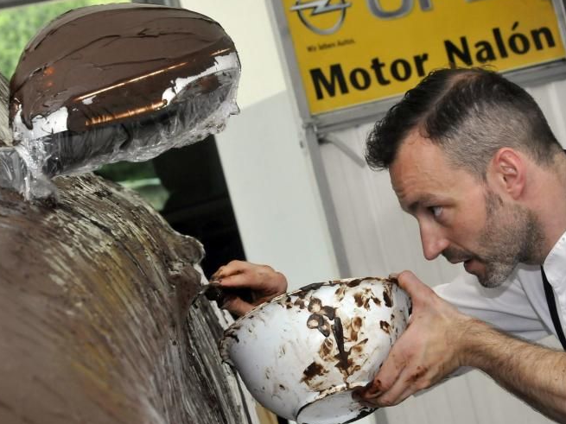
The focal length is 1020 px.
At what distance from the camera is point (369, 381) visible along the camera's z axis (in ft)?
5.94

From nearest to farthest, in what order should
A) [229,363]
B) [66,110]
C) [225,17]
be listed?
[66,110] < [229,363] < [225,17]

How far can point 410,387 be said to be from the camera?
6.80ft

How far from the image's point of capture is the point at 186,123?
1.13m

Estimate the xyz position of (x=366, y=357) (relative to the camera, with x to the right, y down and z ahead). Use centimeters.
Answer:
(14, 25, 177)

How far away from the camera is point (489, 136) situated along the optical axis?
8.41ft

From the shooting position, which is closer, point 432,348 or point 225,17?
point 432,348

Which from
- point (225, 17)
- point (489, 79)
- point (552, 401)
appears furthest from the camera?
point (225, 17)

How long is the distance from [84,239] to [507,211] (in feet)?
5.61

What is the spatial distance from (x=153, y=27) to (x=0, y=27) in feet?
27.1

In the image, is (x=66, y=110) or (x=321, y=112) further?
(x=321, y=112)

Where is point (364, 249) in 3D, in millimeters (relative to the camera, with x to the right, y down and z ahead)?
(368, 169, 4655)

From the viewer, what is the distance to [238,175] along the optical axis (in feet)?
19.9

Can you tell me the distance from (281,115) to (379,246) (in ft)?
4.72

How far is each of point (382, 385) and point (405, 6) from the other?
319 centimetres

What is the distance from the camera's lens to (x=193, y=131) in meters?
1.21

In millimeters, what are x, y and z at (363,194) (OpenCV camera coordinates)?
(366, -79, 4681)

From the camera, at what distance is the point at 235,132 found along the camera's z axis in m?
5.99

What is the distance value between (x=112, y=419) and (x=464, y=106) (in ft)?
6.75

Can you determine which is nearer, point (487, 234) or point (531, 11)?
point (487, 234)

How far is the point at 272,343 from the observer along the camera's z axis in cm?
171

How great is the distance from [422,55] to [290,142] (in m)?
1.30

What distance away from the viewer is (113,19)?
109 centimetres
